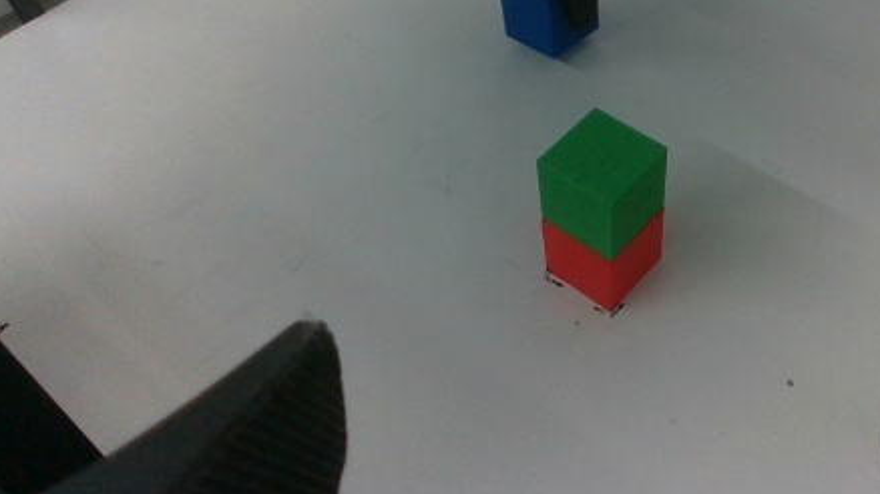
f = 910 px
Input: How far to go forward till I'm level with the green cube at (601, 169)? Give it in millimeters. Roughly is fine. Say it as you would aloud.
Output: Three hundred thirty-two millimetres.
